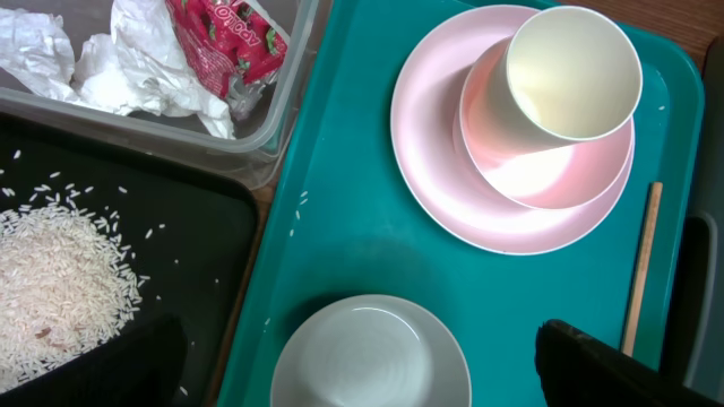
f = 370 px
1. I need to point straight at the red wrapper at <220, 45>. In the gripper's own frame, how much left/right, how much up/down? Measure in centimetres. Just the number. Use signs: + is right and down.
-8.3, -6.1
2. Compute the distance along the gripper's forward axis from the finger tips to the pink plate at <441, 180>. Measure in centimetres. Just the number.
17.6
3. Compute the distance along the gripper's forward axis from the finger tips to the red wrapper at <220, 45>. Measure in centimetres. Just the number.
16.1
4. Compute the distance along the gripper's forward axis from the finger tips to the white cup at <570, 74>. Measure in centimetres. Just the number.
16.5
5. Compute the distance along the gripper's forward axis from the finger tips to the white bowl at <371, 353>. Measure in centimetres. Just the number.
11.6
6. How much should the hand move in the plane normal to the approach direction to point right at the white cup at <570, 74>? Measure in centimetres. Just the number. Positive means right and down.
12.7, -4.5
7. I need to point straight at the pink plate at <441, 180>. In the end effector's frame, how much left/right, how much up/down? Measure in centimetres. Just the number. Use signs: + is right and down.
5.7, 3.0
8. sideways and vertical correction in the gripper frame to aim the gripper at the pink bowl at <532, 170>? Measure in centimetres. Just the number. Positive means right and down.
12.9, 2.8
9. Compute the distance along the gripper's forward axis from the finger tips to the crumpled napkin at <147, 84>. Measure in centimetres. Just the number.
15.4
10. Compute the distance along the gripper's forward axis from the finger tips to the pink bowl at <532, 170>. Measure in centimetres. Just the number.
19.2
